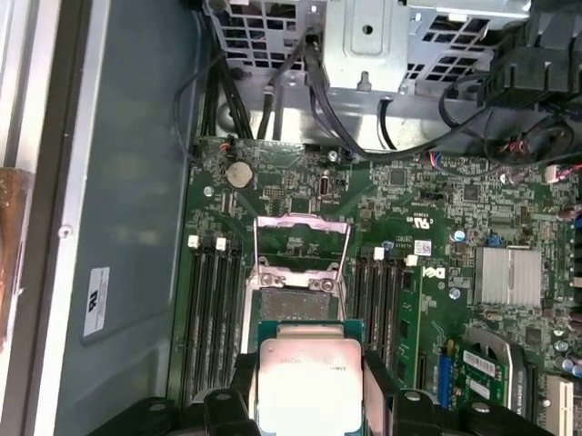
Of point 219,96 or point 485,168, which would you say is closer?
point 485,168

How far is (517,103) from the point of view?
0.229m

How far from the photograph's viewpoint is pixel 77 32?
13.5 cm

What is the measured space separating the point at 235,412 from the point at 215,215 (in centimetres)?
19.6

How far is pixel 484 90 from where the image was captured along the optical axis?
0.769 feet

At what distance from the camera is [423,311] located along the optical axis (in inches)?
10.74

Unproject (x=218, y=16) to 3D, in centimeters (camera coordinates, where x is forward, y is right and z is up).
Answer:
(23.4, -4.6, 13.4)

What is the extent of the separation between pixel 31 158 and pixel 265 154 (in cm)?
20.5

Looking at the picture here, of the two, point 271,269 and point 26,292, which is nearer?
point 26,292

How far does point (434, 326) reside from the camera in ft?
0.891

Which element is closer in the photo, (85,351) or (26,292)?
(26,292)

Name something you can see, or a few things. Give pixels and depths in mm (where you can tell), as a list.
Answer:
- cpu cover [302, 221]
- heatsink [509, 273]: 263 mm

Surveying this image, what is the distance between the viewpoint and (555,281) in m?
0.273

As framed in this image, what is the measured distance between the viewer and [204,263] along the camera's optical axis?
274 millimetres

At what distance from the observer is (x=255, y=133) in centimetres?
30.2

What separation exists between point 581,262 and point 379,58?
224mm

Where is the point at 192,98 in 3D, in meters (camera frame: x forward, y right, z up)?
(0.280, -0.075, 0.096)

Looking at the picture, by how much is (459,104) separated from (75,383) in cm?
32.5
